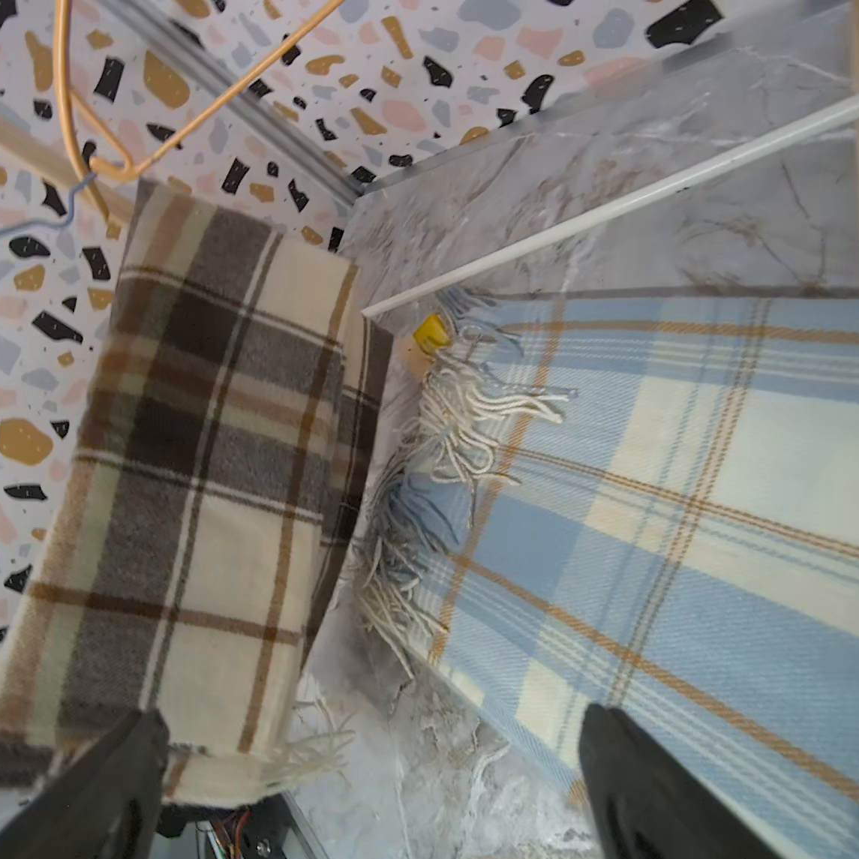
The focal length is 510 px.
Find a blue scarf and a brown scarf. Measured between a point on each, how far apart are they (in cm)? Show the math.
Blue scarf: at (758, 546), depth ≈ 27.2 cm
Brown scarf: at (205, 484), depth ≈ 34.0 cm
Gap in the image plane ≈ 32.2 cm
Depth gap = 34.0 - 27.2 = 6.8 cm
Straight-line distance = √(gap in the image plane² + depth gap²) = √(32.2² + 6.8²) = 32.9 cm
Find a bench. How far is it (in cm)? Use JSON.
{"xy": [681, 194], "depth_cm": 38.7}
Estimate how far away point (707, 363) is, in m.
0.321
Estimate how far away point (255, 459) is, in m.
0.355
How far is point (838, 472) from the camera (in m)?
0.257
